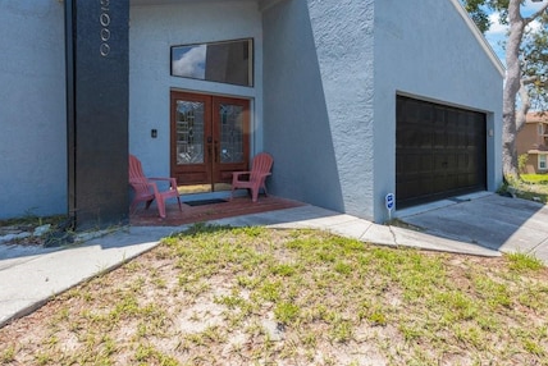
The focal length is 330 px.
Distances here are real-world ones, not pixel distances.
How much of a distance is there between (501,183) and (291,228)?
842cm

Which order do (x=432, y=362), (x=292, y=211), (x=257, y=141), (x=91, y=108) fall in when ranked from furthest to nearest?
(x=257, y=141), (x=292, y=211), (x=91, y=108), (x=432, y=362)

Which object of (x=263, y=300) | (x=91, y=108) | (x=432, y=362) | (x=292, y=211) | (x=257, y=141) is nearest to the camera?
(x=432, y=362)

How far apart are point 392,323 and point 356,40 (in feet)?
14.2

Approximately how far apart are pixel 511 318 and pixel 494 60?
30.1 ft

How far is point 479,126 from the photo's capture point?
363 inches

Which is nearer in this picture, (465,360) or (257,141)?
(465,360)

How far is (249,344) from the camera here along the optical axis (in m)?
2.46

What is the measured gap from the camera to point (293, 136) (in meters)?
6.63

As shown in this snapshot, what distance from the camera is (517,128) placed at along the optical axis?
46.7 ft

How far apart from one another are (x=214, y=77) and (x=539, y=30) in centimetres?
1881

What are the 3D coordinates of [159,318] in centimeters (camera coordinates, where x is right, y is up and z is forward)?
(-88, -102, 269)

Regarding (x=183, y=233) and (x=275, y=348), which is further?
(x=183, y=233)

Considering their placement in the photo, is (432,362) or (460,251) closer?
(432,362)

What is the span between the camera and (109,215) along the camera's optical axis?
15.0 feet

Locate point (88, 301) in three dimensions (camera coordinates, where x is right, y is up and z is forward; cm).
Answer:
(-152, -95, 289)

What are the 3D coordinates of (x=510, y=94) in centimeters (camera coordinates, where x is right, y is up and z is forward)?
(943, 358, 1252)

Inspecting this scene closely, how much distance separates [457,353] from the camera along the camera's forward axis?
245 cm

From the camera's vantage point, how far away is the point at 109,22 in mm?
4305

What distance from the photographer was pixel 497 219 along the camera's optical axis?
20.8 feet

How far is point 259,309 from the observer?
9.32ft

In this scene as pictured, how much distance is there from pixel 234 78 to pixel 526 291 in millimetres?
6172

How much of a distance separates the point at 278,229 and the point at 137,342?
8.41 feet
